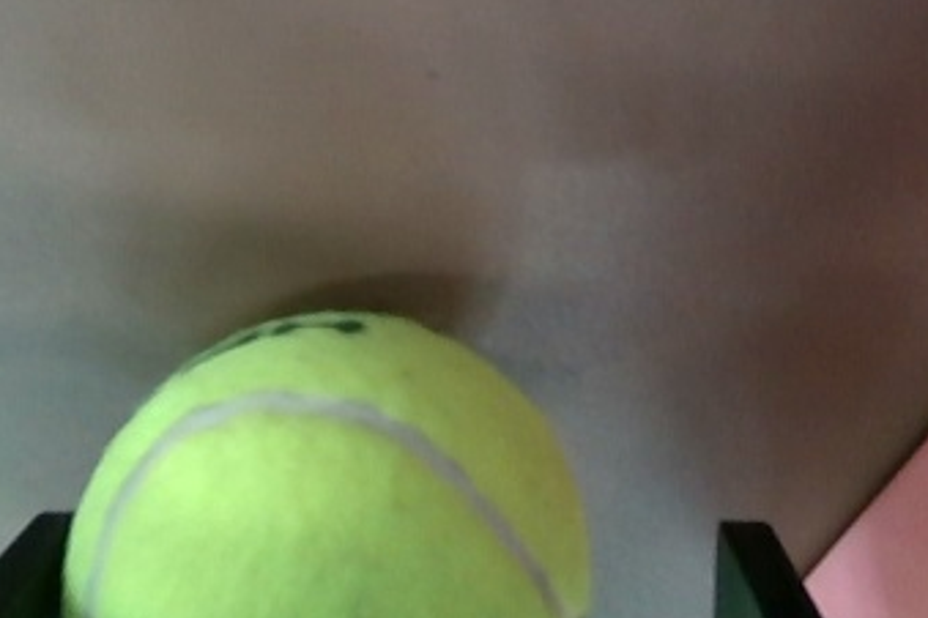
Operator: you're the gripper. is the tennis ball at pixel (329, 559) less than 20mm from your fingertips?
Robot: no
